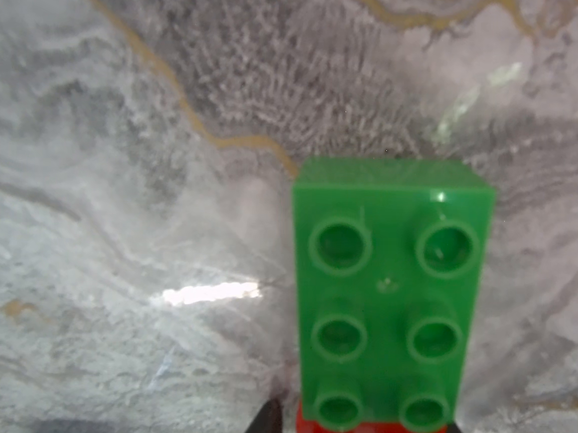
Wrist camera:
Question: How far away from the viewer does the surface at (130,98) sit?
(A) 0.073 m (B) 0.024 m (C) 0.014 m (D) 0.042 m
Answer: (A) 0.073 m

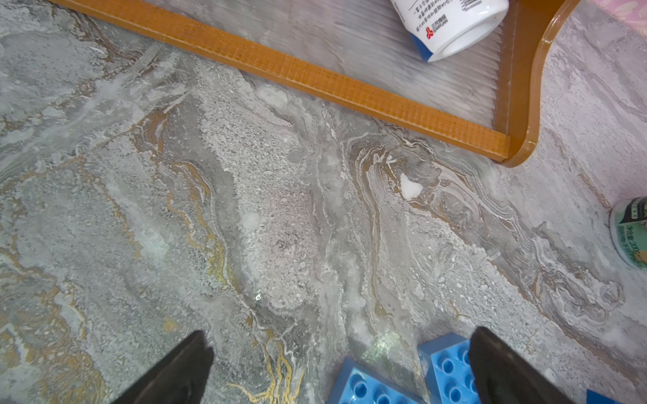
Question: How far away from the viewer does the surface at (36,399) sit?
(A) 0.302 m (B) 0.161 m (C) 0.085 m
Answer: (B) 0.161 m

